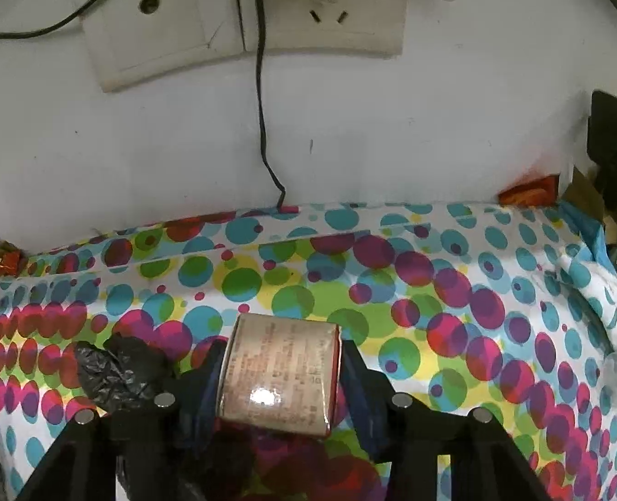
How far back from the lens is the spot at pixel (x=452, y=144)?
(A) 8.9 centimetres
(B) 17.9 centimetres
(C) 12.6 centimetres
(B) 17.9 centimetres

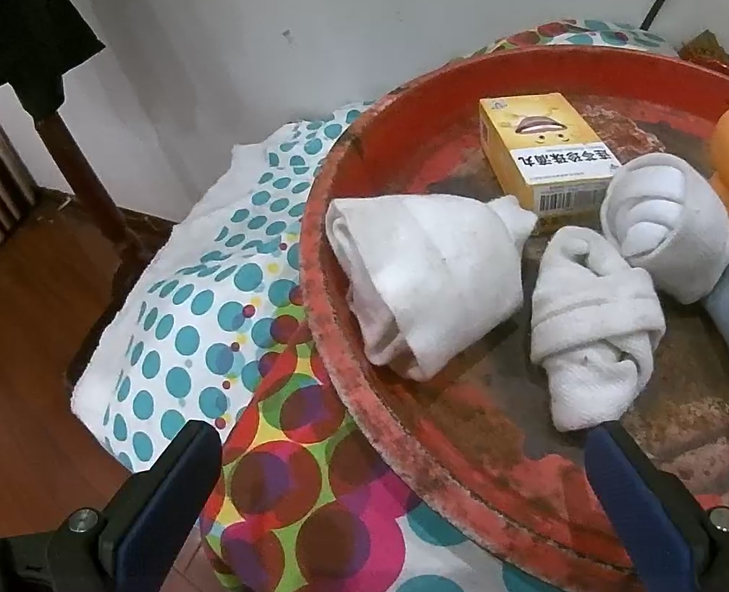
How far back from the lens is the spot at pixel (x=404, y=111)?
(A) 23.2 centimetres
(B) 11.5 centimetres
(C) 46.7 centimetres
(A) 23.2 centimetres

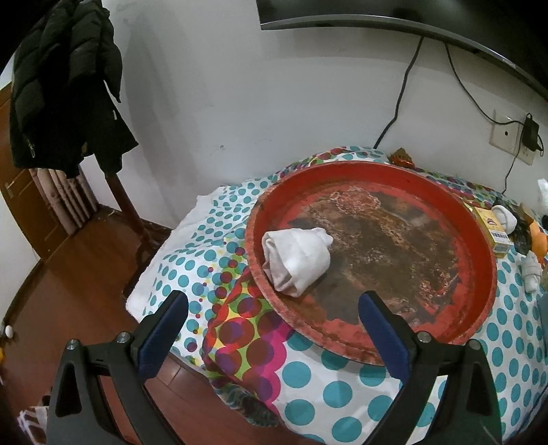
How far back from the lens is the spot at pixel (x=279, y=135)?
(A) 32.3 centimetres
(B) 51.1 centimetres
(B) 51.1 centimetres

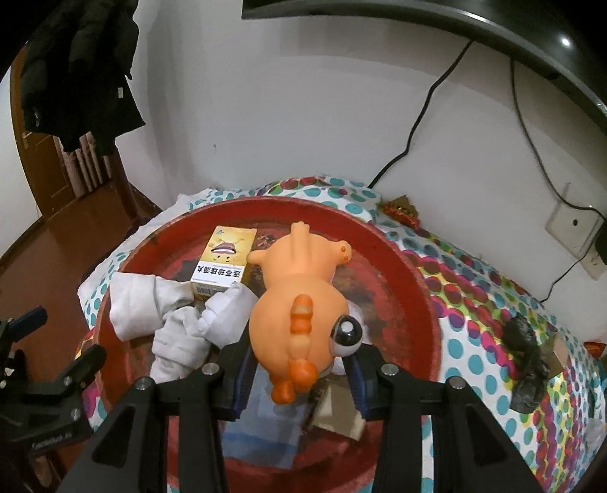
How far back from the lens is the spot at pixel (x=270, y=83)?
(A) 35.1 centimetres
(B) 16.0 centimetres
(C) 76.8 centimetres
(A) 35.1 centimetres

